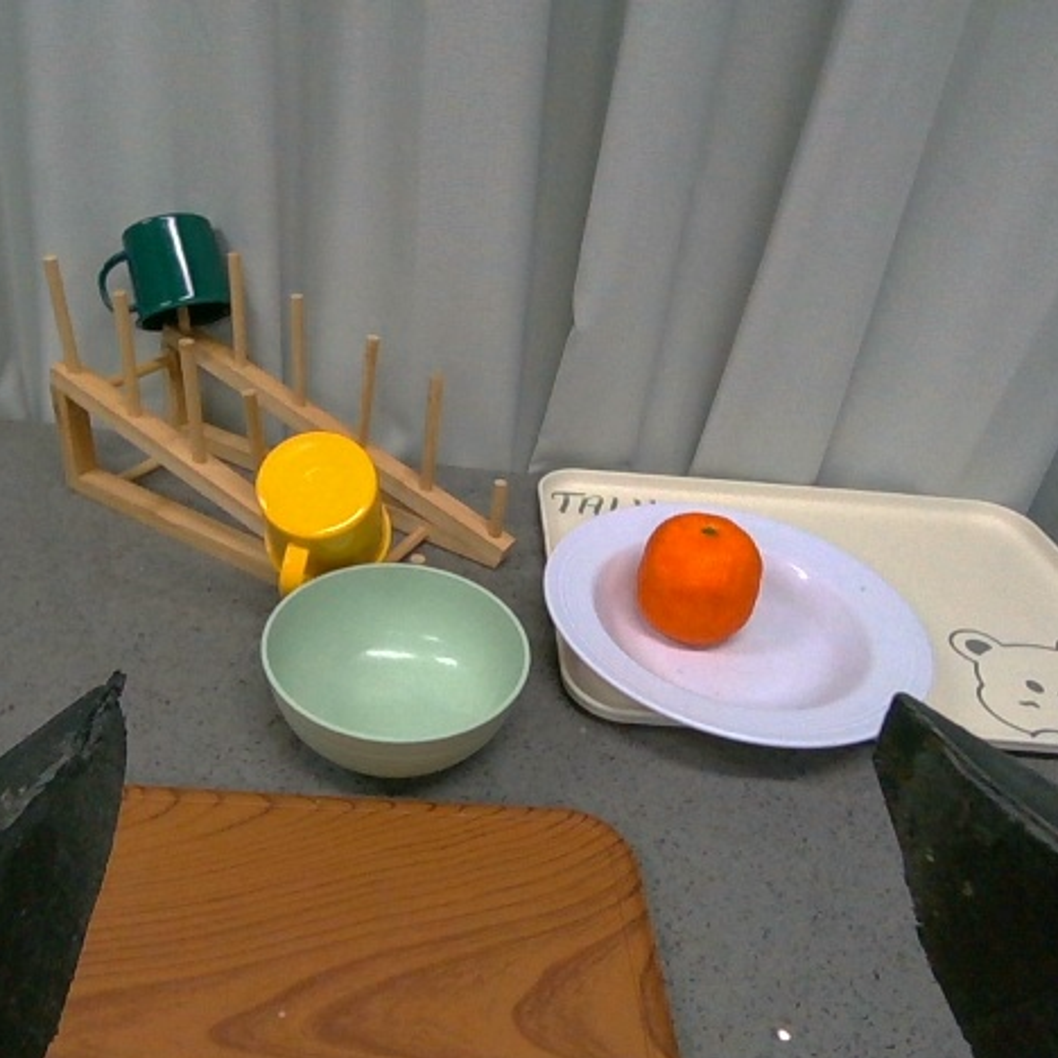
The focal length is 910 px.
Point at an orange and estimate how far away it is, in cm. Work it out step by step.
Position in the image: (699, 570)
Edges: (680, 643), (716, 517)
Span in pixels = √((716 − 680)² + (643 − 517)²) = 131 px
Physical span ≈ 7.9 cm
Depth = focal length × physical span / span in pixels = 910 × 7.9 / 131 = 54.9 cm
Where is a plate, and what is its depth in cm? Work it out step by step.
Position in the image: (830, 643)
Edges: (548, 568), (929, 682)
Span in pixels = √((929 − 548)² + (682 − 568)²) = 398 px
Physical span ≈ 23.0 cm
Depth = focal length × physical span / span in pixels = 910 × 23.0 / 398 = 52.6 cm
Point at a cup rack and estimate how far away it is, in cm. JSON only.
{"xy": [163, 441], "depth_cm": 59.9}
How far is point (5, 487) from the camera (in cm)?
69.3
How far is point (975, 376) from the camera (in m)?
0.666
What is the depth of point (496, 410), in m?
0.715
